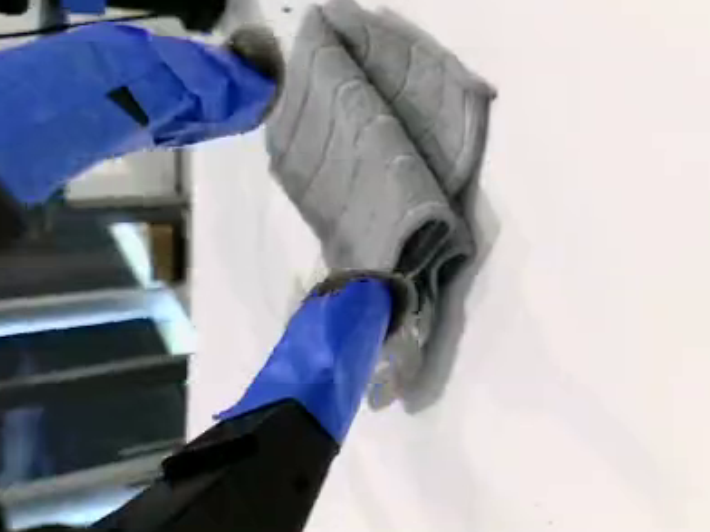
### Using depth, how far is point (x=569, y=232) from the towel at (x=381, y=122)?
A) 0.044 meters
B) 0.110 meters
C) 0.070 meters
B

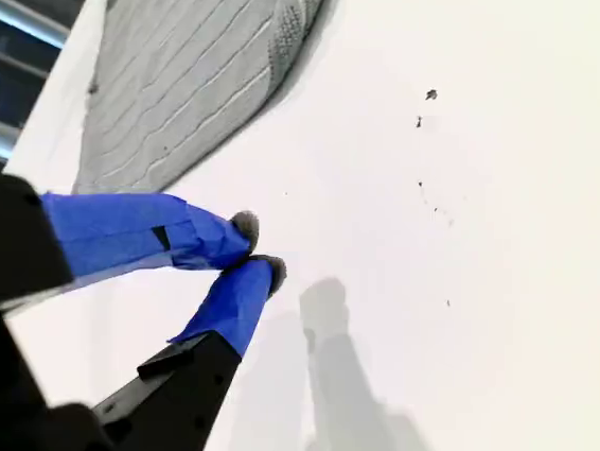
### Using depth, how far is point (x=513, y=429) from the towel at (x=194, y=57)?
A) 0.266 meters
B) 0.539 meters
A

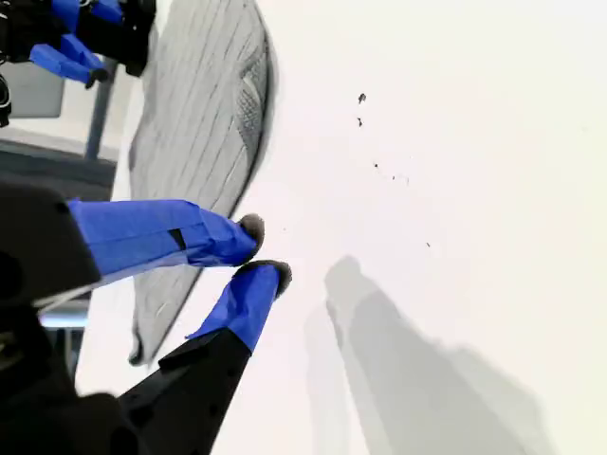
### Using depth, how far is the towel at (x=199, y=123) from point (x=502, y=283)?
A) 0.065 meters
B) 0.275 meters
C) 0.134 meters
B

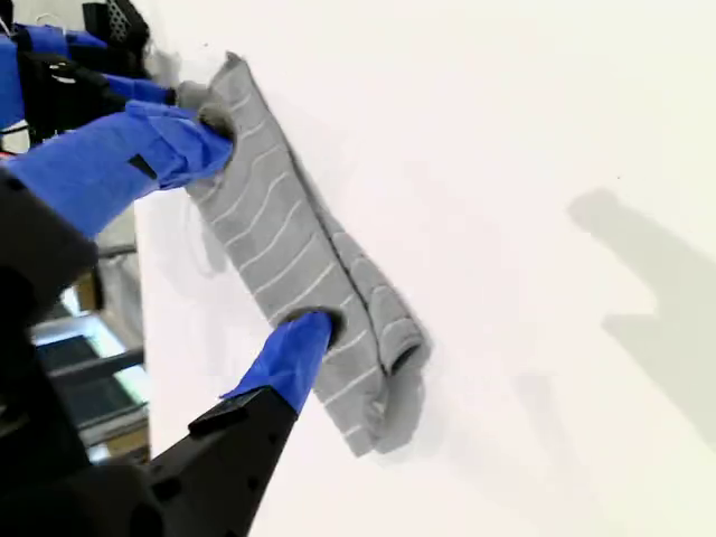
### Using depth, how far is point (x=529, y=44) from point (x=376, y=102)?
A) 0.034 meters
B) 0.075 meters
B

